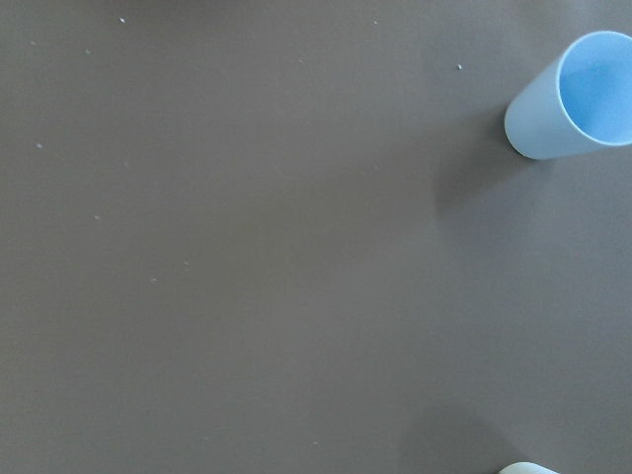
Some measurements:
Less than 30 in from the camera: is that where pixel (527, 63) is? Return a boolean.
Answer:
true
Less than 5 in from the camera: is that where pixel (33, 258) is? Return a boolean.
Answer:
false
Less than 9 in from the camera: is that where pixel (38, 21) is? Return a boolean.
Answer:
false
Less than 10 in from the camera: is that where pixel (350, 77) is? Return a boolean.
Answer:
false
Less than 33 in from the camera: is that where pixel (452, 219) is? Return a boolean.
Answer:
true
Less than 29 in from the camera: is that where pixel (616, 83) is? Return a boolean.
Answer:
true
